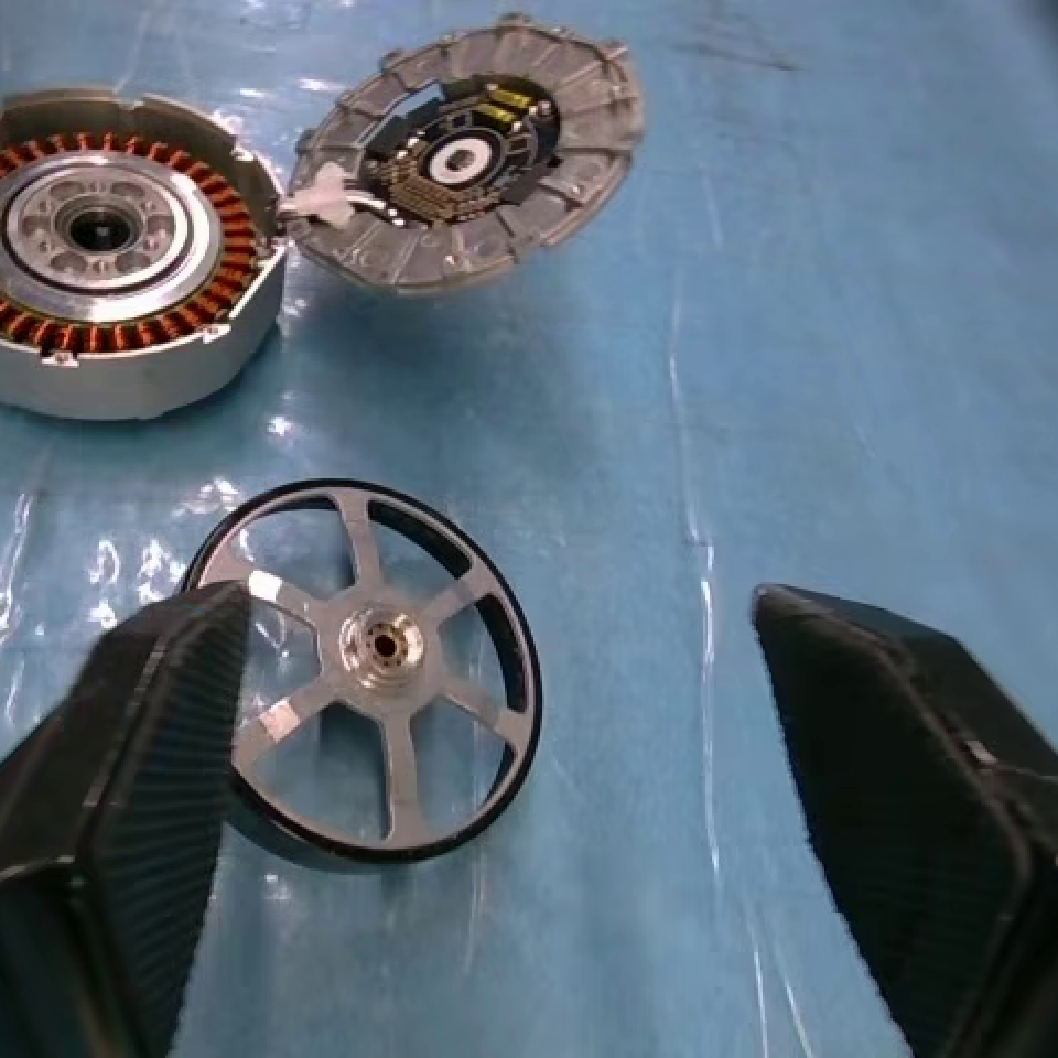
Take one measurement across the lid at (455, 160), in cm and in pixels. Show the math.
Actual size ≈ 8.6 cm
Opposite edges: (305, 210), (642, 100)
Size in the image = √((642 − 305)² + (210 − 100)²) = 354 px
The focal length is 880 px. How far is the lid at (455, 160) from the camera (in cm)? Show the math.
Depth = focal length × actual size ÷ size in the image = 880 × 8.6 ÷ 354 = 21.4 cm
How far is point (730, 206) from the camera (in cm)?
32.4
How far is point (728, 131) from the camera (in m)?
0.349
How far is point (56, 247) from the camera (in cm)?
21.2
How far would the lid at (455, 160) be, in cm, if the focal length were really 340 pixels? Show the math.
Depth = focal length × actual size ÷ size in the image = 340 × 8.6 ÷ 354 = 8.3 cm
